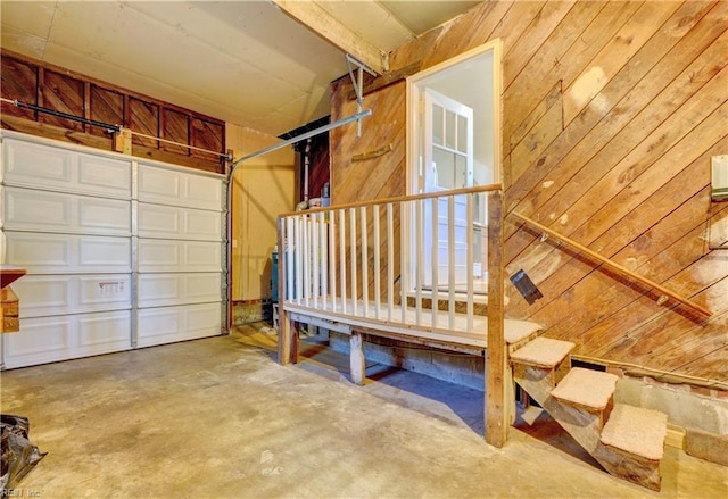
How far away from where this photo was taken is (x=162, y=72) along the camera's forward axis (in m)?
3.77

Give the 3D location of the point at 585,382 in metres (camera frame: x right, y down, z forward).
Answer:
(1.32, 0.80, 2.02)

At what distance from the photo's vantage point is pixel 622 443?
1.66 m

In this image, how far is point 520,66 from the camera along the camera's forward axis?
2.60 meters

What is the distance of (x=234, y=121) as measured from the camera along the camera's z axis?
510 cm

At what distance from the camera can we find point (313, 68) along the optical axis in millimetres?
3754

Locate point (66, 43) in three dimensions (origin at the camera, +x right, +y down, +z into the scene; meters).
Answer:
(-2.89, -2.00, 3.28)

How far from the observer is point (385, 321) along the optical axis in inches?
99.8

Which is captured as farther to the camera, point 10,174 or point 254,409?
point 10,174

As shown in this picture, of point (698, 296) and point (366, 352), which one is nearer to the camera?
point (698, 296)

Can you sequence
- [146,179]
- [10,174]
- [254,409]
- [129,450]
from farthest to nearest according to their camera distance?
[146,179], [10,174], [254,409], [129,450]

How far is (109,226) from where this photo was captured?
12.8 feet

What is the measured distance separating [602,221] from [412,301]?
64.6 inches

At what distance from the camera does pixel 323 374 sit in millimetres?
3184

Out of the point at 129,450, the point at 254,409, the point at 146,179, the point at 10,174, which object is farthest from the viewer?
the point at 146,179

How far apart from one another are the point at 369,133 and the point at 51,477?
137 inches

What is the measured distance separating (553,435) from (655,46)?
8.15ft

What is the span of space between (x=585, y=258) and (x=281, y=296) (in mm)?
2678

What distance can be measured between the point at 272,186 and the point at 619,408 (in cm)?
526

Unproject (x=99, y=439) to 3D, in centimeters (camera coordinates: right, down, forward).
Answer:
(-160, 115, 204)

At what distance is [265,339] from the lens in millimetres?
4578

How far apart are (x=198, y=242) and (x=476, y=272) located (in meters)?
3.87

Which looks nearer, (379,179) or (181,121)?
(379,179)
